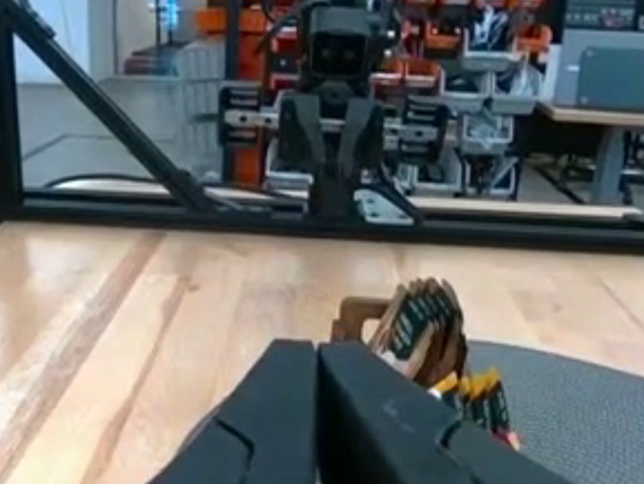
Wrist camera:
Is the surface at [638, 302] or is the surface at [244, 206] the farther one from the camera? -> The surface at [244, 206].
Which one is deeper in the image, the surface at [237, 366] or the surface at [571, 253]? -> The surface at [571, 253].
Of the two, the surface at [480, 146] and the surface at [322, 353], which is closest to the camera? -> The surface at [322, 353].
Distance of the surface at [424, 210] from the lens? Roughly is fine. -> 797mm.
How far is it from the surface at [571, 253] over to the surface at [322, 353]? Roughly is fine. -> 714mm.
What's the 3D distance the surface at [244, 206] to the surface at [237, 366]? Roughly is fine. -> 313mm.
